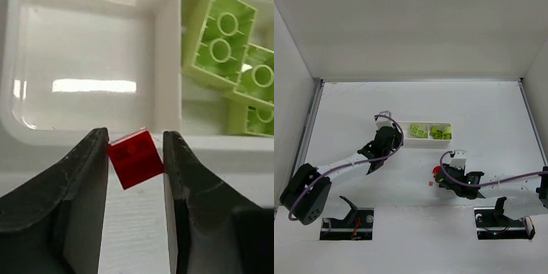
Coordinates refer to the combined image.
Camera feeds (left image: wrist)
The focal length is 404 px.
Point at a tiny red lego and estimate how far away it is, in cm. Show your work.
Location: (134, 157)
Opposite edges: (125, 137), (145, 181)
Size in pixels = √((145 − 125)² + (181 − 137)²) = 48 px
Physical size ≈ 1.7 cm
Depth = focal length × physical size ÷ size in pixels = 404 × 1.7 ÷ 48 = 14.3 cm
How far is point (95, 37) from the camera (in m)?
0.245
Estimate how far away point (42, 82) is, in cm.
22.9
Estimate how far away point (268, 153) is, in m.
0.282
